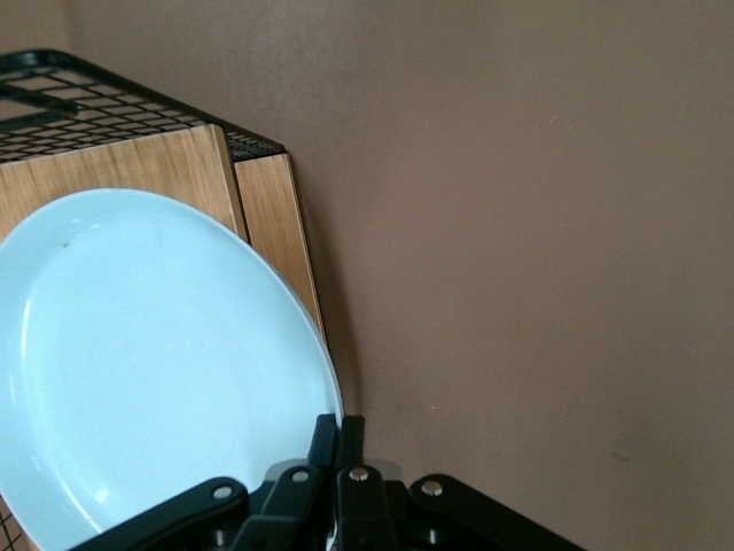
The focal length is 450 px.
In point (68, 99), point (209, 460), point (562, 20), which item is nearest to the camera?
point (68, 99)

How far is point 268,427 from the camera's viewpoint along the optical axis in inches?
7.01

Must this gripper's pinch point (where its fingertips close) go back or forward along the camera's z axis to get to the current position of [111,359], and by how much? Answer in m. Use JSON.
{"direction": "forward", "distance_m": 0.030}

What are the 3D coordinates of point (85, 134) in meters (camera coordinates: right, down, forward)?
(-0.117, -0.059, 0.181)

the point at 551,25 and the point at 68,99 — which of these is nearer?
the point at 68,99

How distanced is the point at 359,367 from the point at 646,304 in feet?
0.801

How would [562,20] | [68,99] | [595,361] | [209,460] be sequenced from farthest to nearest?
[595,361] → [562,20] → [209,460] → [68,99]

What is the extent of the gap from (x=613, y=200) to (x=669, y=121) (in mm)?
70

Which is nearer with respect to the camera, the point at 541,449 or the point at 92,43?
the point at 92,43

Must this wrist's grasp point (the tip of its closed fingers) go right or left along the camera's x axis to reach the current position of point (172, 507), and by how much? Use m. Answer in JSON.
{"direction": "left", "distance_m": 0.035}

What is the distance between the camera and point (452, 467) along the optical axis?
397mm

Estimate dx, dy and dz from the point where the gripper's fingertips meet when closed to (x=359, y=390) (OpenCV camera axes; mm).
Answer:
(2, 38, 221)

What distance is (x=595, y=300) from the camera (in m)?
0.365

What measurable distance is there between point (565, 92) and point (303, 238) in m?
0.228

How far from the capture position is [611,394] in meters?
0.379

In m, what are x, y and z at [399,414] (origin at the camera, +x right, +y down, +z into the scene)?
(0.026, 0.120, 0.388)

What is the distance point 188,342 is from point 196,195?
0.209 ft

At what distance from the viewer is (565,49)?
32.7 cm

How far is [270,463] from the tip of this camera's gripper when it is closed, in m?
0.038

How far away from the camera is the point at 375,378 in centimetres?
38.2

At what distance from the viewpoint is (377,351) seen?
14.88 inches

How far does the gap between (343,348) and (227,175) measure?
0.699 feet

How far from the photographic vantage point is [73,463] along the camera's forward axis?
8.12 inches

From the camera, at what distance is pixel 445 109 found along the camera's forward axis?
1.107ft

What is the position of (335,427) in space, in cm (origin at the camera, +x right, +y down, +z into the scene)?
(-1.2, 5.0, 14.9)

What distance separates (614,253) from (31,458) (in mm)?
398

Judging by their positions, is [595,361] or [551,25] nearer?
[551,25]
